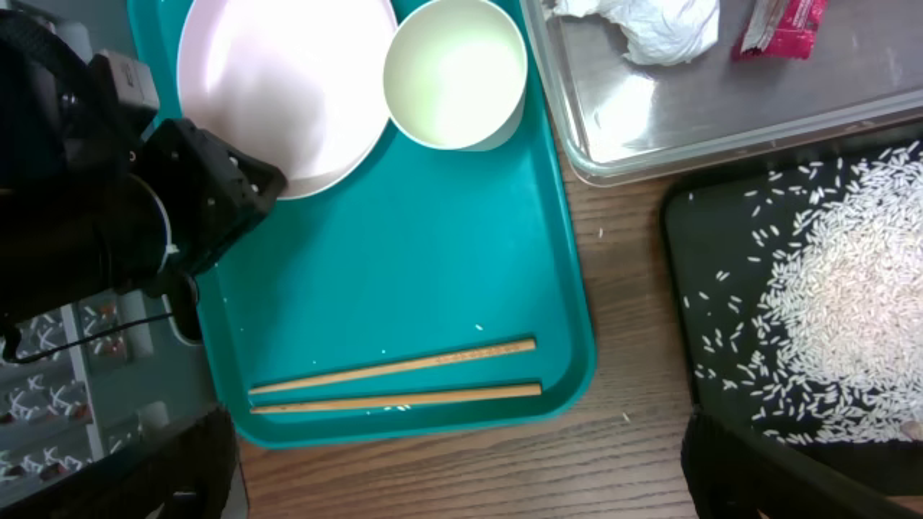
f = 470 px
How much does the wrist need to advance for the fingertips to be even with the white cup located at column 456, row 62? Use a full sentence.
Along where the gripper points, the separation between its tips and the white cup located at column 456, row 62 is 24.0 cm.
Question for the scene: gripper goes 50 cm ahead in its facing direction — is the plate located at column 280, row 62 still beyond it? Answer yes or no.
no
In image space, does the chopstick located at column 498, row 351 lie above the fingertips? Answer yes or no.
Yes.
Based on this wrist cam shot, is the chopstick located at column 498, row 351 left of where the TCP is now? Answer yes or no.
no
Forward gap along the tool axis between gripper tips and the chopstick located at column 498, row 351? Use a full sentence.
In the gripper's forward direction, the gap from the tips to the chopstick located at column 498, row 351 measures 20.0 cm.
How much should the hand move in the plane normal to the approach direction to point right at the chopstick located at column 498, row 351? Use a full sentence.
The alignment correction needed for the chopstick located at column 498, row 351 in gripper coordinates is 2.7 cm to the right and 12.5 cm down.
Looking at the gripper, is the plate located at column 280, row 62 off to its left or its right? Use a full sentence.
Relative to the end effector, the plate located at column 280, row 62 falls on the left.
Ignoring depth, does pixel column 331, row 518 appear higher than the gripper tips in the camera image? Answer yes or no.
No.
